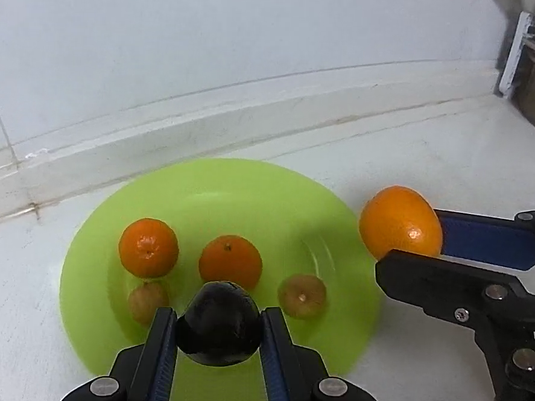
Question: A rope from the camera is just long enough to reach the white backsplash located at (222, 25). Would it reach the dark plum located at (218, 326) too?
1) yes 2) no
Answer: 1

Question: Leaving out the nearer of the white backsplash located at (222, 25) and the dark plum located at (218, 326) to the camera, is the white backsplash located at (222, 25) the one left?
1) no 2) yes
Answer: 2

